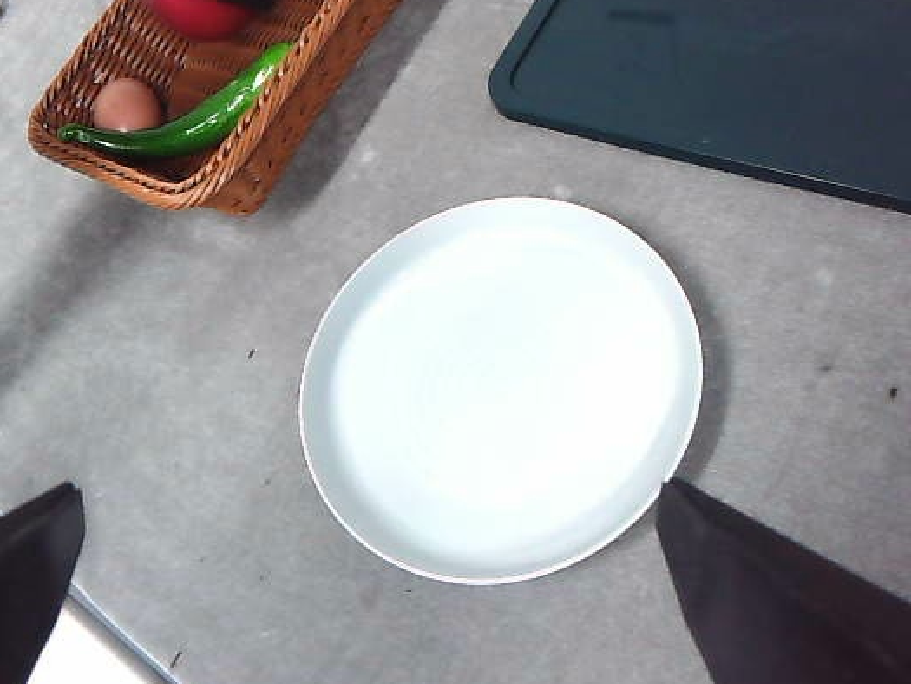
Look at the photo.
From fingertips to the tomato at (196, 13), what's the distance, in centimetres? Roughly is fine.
Something like 44 cm.
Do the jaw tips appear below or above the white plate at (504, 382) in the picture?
In the picture, the jaw tips are below the white plate at (504, 382).
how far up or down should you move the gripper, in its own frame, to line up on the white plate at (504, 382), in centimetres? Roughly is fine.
The gripper's vertical error to the white plate at (504, 382), expressed in its own frame, is 9 cm down.
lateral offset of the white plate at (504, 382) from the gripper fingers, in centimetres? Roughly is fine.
Roughly 6 cm right for the white plate at (504, 382).
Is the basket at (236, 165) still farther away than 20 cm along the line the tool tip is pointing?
yep
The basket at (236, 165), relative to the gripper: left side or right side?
Left, as far as I can tell.
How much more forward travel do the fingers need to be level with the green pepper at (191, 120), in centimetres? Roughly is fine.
That'd be 41 cm.
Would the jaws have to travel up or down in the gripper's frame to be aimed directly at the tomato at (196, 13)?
For pointing at the tomato at (196, 13), the required vertical shift in gripper coordinates is up.
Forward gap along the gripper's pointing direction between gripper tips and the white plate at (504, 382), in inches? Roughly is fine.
9 in from the fingertips.
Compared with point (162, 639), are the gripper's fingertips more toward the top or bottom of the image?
The gripper's fingertips are closer to the top edge than point (162, 639).
